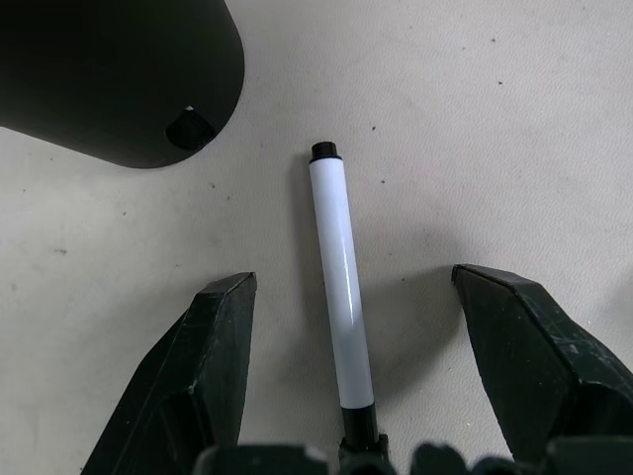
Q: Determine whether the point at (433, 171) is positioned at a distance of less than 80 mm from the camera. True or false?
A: false
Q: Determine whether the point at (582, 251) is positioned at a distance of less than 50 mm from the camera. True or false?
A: false
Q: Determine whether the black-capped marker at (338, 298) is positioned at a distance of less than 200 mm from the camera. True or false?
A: true
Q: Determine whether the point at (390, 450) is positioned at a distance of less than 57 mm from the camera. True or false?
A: false
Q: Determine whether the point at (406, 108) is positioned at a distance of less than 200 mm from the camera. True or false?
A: true
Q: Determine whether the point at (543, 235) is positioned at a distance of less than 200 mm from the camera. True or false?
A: true
